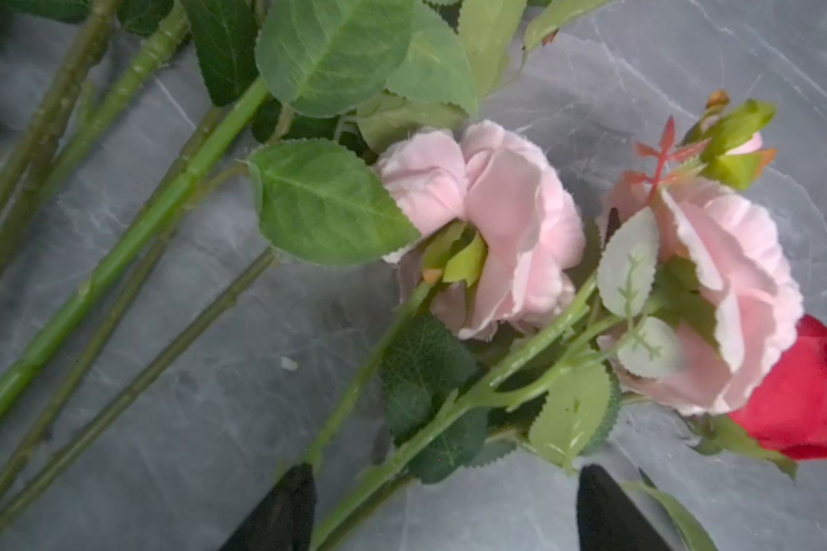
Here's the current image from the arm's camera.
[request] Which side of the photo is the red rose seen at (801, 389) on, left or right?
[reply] Right
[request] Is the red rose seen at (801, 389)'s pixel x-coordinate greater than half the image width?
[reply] Yes
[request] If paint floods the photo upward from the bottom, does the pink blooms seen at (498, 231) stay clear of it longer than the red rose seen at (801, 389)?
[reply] Yes
